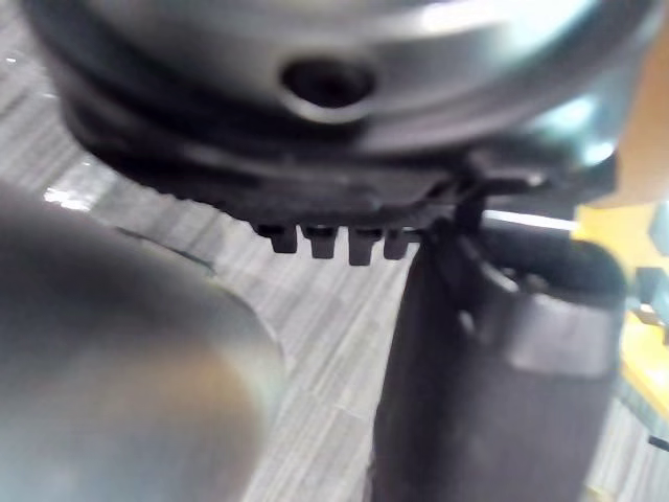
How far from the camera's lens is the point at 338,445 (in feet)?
2.359

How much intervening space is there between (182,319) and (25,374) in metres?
0.032

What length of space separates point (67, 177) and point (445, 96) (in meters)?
0.736

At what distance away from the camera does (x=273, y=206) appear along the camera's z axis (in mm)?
63

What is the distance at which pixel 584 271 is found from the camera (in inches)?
1.94

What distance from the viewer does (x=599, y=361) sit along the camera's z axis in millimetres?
46

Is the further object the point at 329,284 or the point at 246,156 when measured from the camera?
the point at 329,284

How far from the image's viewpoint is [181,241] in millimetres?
608

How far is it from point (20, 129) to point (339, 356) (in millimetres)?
743

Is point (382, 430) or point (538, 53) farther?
point (382, 430)

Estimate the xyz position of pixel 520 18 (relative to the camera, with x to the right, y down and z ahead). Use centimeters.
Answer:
(2.1, -3.1, 3.8)

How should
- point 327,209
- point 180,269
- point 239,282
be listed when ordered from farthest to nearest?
point 239,282 → point 180,269 → point 327,209

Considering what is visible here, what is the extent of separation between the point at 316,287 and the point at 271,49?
0.702 metres

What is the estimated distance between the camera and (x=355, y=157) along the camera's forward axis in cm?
5.1

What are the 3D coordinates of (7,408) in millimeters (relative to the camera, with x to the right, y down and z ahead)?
(-51, 21, 45)

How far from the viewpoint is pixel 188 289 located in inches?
3.37

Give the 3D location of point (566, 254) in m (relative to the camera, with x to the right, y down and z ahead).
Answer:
(0.035, -0.002, 0.051)

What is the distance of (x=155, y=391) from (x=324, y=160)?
0.199 feet

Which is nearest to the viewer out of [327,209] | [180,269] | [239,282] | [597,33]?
[597,33]

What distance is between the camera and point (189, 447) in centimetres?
7.4

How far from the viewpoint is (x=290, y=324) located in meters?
0.696

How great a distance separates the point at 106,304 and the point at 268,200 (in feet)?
0.129

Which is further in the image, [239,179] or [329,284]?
[329,284]
